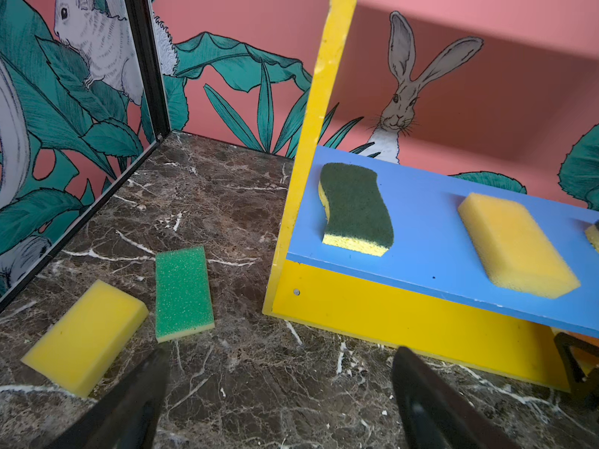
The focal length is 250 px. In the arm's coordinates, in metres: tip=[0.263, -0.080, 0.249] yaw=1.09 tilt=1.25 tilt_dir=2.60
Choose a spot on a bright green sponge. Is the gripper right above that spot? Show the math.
Bright green sponge: pixel (182, 293)
Where the gripper would land: (236, 439)
Offset right in the picture ≈ -0.086 m
Offset up in the picture ≈ 0.140 m
Picture right, in the arm's axes = (cos(yaw), sin(yaw)) = (cos(1.09), sin(1.09)) = (0.462, 0.887)
Picture up, in the arm's axes = (-sin(yaw), cos(yaw)) = (-0.887, 0.462)
Move = offset right × picture right + offset up × picture up = -0.086 × (0.462, 0.887) + 0.140 × (-0.887, 0.462) = (-0.164, -0.012) m
New position = tip + move = (0.263, -0.080) + (-0.164, -0.012) = (0.099, -0.092) m
Length of the move = √((-0.164)² + (-0.012)²) = 0.164 m
Lined up (within 0.02 m)? 0.164 ≥ 0.02, so no
